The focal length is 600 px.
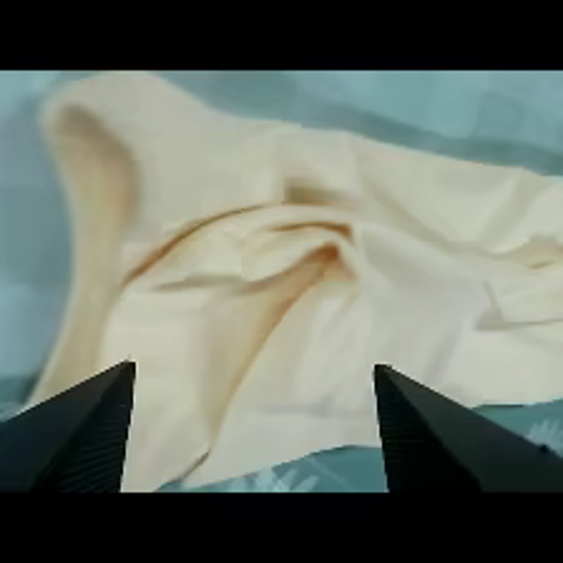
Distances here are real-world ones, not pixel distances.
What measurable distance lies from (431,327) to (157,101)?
0.761 feet

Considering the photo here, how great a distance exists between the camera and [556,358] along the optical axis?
0.487 m

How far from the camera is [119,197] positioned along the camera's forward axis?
0.739ft

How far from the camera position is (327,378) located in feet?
1.120

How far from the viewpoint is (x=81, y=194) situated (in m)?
0.217

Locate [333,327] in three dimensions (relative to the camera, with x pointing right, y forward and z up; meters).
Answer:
(0.038, 0.325, -0.020)

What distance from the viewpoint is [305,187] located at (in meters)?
0.271

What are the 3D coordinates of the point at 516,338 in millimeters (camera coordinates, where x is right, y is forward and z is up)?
(184, 437, -34)

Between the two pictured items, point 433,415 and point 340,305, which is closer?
point 433,415

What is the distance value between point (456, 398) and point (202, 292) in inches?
9.49

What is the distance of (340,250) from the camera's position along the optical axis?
0.989ft

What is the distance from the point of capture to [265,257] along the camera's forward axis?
0.912ft

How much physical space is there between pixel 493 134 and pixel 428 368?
5.96 inches

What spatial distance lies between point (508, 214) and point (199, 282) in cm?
21.0

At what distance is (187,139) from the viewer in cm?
22.8

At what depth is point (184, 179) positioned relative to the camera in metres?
0.236

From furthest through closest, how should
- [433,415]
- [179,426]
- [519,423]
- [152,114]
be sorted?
1. [519,423]
2. [179,426]
3. [152,114]
4. [433,415]

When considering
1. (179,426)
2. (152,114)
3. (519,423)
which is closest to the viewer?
(152,114)

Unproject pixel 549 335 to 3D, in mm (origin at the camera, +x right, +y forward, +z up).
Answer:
(220, 464, -34)

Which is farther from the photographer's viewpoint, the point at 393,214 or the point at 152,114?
the point at 393,214

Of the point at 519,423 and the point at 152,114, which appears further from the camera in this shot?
the point at 519,423

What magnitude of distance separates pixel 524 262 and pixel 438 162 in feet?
0.436

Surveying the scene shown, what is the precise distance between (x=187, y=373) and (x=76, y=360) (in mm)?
56
